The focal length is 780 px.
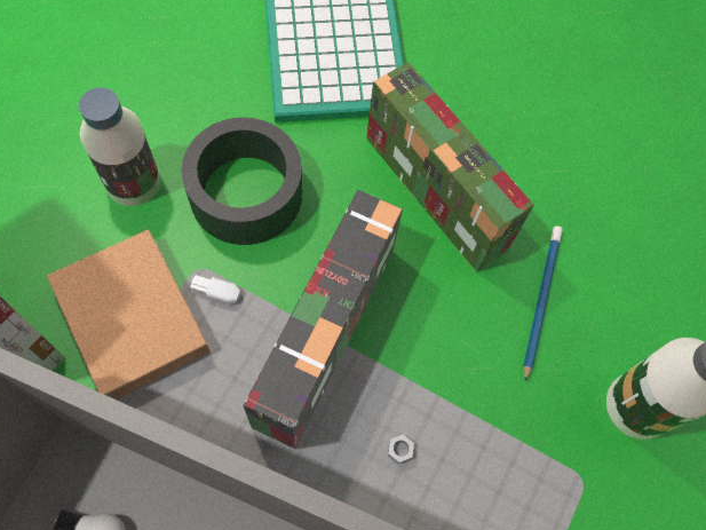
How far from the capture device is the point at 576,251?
0.711 meters

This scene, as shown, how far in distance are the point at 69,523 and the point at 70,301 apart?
6.82 inches

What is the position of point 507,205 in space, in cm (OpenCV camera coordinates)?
(12.3, -4.7, 62.1)

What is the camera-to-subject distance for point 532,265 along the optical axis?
70.3cm

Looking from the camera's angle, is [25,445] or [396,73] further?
[396,73]

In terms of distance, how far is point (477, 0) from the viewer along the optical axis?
81.6cm

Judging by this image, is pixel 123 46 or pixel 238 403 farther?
pixel 123 46

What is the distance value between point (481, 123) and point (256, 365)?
0.319 metres

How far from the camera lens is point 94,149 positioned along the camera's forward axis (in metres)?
0.624

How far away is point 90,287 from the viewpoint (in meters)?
0.648

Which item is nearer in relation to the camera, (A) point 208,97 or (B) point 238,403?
(B) point 238,403

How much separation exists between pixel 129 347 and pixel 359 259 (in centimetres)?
19.8

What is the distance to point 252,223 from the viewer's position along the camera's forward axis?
0.659 metres

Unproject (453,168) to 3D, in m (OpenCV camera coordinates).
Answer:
(0.082, -0.078, 0.631)

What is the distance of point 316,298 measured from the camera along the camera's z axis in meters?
0.590

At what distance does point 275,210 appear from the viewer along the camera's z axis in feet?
2.161

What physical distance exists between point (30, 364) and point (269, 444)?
0.218m

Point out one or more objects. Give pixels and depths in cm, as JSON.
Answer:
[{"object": "pencil", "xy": [541, 301], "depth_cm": 68.2}]
